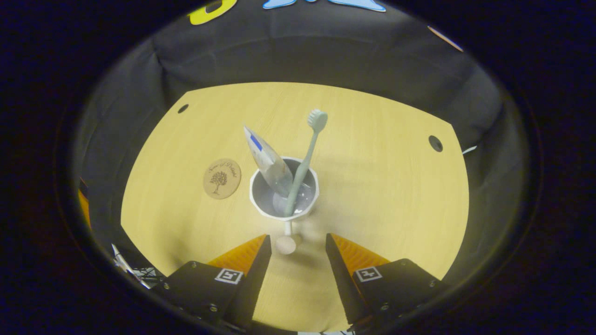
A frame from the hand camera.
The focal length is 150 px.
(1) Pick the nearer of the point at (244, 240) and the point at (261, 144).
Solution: Pretty sure it's the point at (261, 144).
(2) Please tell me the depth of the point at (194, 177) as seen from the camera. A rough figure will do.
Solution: That's 28 cm.
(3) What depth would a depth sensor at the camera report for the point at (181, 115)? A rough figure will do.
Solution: 38 cm from the camera.
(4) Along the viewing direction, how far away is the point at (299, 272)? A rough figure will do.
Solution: Looks like 19 cm.
